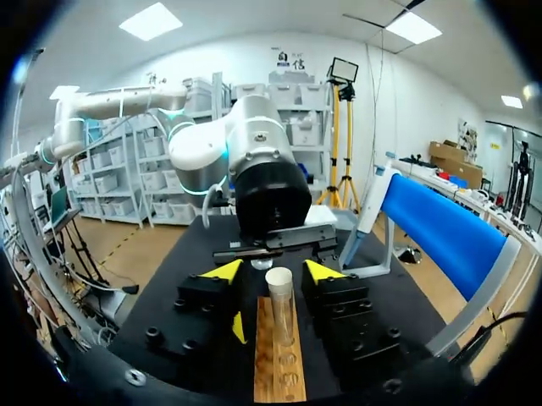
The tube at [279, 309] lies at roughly 142 millimeters from the camera.
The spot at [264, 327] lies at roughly 260 millimeters from the camera.
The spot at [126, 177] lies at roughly 2321 millimeters from the camera.
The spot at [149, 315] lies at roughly 253 millimeters from the camera.
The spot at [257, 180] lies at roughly 136 millimeters from the camera.
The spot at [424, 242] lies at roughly 156 millimeters from the camera.
